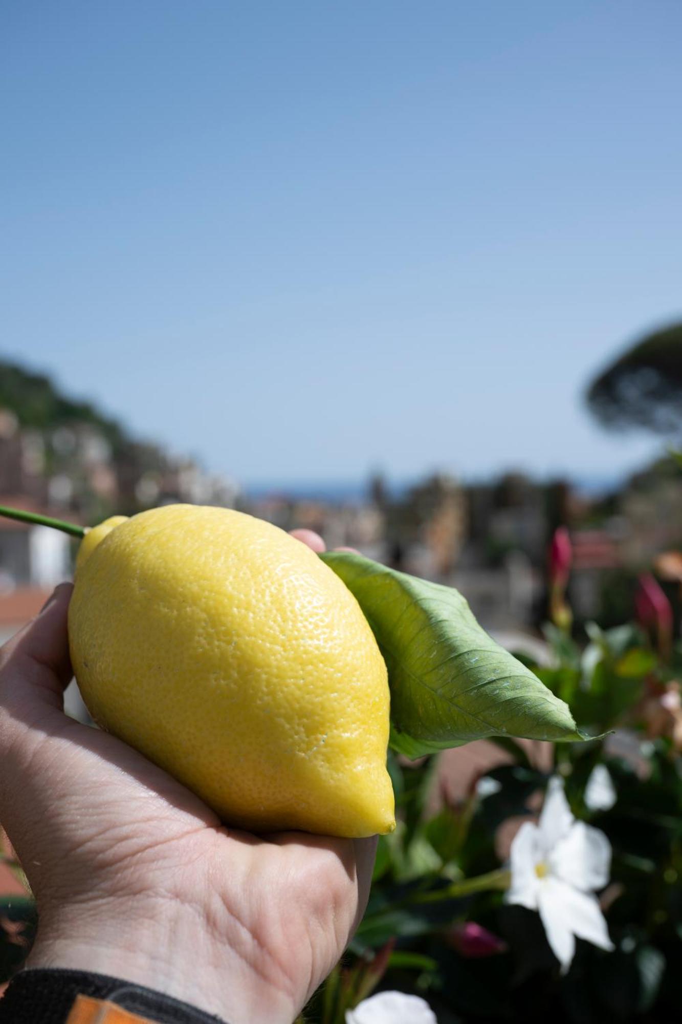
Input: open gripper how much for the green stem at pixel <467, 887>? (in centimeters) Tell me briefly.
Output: It measures about 0.6 centimetres.
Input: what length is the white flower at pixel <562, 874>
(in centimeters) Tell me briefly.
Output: around 6.4 centimetres
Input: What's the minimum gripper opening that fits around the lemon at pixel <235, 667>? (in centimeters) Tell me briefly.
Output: I'd put it at 6.9 centimetres.
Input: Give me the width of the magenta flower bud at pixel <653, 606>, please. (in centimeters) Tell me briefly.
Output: Somewhere near 1.4 centimetres.
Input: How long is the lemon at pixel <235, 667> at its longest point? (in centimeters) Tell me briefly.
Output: About 11.2 centimetres.
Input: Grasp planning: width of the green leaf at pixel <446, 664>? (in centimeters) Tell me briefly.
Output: About 4.0 centimetres.
